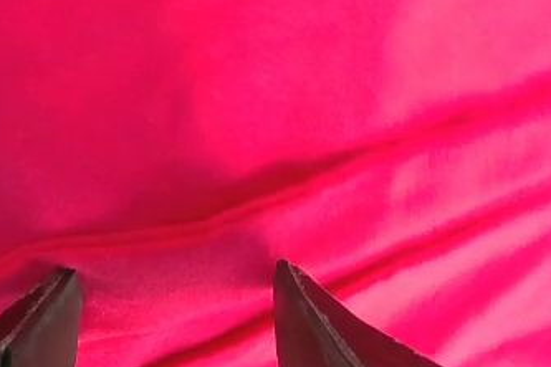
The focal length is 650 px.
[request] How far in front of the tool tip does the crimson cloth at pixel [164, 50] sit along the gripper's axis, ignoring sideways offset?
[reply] 18 millimeters.
